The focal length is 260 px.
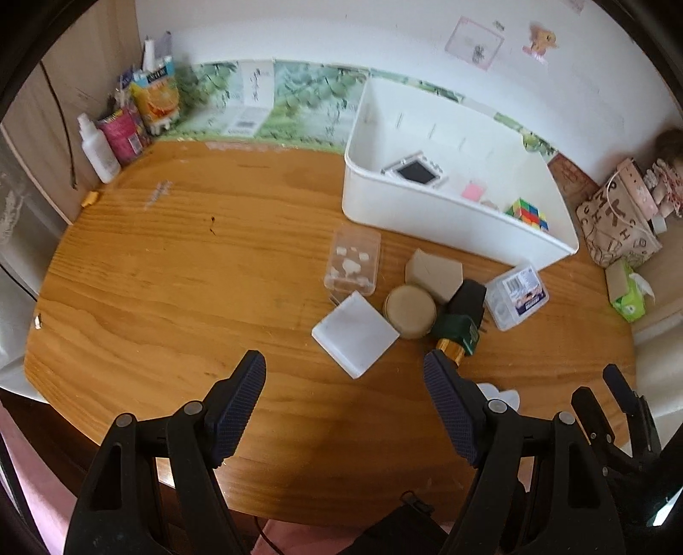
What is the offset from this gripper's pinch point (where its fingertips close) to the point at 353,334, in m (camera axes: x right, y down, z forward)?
(0.009, 0.004, 0.075)

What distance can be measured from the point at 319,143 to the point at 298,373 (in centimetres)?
30.0

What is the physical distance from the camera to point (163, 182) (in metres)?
0.276

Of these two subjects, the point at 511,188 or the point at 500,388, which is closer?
the point at 500,388

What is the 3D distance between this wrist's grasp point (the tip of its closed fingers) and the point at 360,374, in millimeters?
74

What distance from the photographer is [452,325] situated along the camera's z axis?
0.213 metres

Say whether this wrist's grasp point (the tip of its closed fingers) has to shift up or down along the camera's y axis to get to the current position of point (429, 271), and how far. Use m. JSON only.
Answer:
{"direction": "up", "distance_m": 0.049}

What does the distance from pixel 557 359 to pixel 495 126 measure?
36.7 cm

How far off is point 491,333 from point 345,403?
0.177 m

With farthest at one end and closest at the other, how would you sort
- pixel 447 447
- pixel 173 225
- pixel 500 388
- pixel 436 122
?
pixel 436 122, pixel 173 225, pixel 500 388, pixel 447 447

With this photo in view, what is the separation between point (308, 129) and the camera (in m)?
0.344

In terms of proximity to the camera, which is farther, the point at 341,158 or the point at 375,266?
the point at 341,158

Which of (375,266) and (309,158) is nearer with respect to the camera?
(375,266)

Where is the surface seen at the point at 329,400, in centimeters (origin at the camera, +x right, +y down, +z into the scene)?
(-1.1, 9.9, 21.0)

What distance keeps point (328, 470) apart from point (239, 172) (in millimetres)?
344

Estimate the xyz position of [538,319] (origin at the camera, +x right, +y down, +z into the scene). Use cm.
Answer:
(25.9, 4.4, 27.4)

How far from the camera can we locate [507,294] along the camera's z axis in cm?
24.1

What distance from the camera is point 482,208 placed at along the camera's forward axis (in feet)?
0.697

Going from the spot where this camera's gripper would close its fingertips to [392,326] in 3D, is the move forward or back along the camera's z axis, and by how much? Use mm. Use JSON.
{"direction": "forward", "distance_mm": 84}

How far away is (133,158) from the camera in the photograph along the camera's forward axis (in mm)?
285

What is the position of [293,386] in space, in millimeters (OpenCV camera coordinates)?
(-42, 86, 211)

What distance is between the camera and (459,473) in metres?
0.192

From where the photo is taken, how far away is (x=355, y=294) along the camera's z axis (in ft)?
0.719

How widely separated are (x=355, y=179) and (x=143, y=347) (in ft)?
0.847

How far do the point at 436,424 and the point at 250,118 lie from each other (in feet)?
1.589

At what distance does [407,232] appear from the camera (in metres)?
0.278

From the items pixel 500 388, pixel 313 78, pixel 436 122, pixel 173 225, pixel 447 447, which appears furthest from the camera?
pixel 436 122
